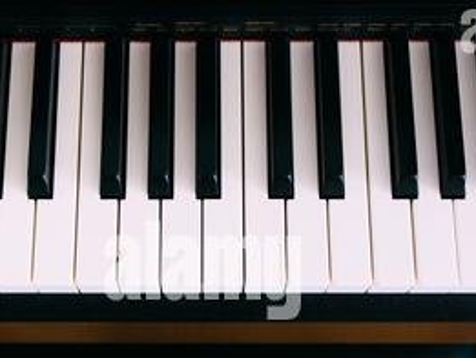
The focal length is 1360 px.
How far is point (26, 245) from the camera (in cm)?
75.8
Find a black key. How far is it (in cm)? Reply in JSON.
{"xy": [329, 119], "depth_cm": 77.7}
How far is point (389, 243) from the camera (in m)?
0.76
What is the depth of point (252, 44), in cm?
80.2
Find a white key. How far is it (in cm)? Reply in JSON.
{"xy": [258, 185], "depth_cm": 77.1}
